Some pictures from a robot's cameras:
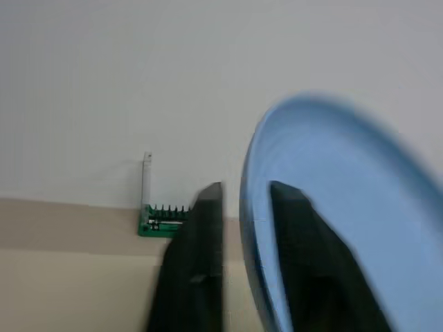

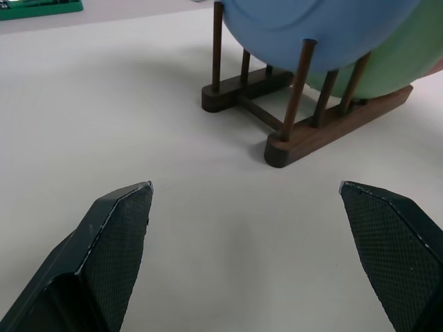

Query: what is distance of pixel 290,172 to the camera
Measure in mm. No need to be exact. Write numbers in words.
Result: Two hundred twenty millimetres
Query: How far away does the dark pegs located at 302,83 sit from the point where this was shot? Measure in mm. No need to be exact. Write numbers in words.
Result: One hundred seventy-nine millimetres
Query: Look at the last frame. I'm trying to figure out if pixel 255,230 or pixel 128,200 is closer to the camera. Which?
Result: Pixel 128,200
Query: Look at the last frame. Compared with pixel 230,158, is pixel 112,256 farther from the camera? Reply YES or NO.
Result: NO
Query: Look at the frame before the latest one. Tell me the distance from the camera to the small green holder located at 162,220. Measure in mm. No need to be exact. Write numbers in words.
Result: Six hundred sixteen millimetres
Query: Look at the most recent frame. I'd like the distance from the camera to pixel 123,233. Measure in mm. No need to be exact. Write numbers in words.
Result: Seventy-five millimetres
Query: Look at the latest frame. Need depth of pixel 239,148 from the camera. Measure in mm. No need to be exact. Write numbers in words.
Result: Two hundred thirty-seven millimetres
